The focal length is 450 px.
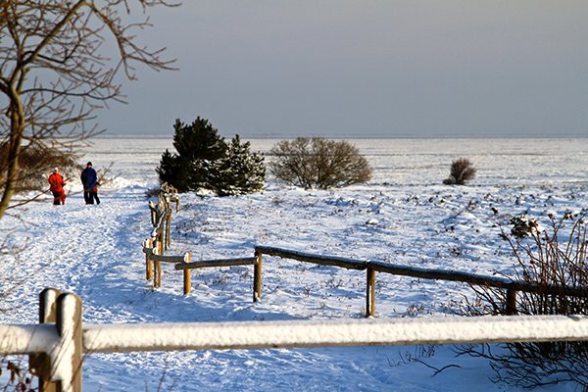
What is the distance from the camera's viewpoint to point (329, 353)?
6008 mm

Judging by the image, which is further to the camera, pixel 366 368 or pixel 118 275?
pixel 118 275

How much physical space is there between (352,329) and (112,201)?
2635cm

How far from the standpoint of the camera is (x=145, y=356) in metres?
5.88

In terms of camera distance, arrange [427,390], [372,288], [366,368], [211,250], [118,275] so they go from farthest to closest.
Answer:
[211,250] > [118,275] > [372,288] > [366,368] > [427,390]

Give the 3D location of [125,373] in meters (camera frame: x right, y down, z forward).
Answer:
(-1.98, 2.09, 5.23)

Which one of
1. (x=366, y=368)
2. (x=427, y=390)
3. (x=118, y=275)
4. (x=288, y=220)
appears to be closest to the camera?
(x=427, y=390)

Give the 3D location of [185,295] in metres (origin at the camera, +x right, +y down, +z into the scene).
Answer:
(-2.19, 2.01, 9.00)

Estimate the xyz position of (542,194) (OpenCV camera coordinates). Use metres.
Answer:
(14.66, -0.09, 26.27)

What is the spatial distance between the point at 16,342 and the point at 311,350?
4.89 m

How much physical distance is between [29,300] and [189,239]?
6.80 meters

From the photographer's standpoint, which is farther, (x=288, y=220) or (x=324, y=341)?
(x=288, y=220)

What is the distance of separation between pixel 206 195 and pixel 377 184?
2055 centimetres

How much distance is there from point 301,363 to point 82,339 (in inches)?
172

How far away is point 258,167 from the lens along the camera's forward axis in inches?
1260

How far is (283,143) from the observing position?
37156mm

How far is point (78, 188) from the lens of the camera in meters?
32.3

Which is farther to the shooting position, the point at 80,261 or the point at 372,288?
the point at 80,261

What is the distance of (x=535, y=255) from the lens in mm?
13008

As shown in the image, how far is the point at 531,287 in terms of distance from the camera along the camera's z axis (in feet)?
14.1

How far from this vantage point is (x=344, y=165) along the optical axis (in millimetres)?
36250

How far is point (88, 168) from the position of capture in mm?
19141

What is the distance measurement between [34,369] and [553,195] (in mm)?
28723
